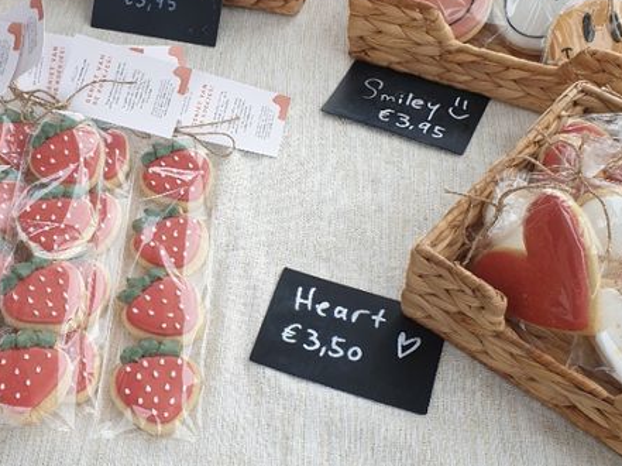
Q: So how long's the chalkboard price tag located at (x=347, y=342) in mm? Return JSON.
A: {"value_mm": 110}
Q: What's the camera's distance to the chalkboard price tag located at (x=347, y=342) in mm? Return JSON.
A: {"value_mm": 878}
Q: Please work out how wide the red heart cookie located at (x=547, y=267) is. (in mm) Return JSON.
A: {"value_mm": 79}
Q: How far apart, point to point, are the chalkboard price tag located at (x=347, y=342) and the red heart cookie located at (x=547, y=267) in mm? Return JSON.
A: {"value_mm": 137}
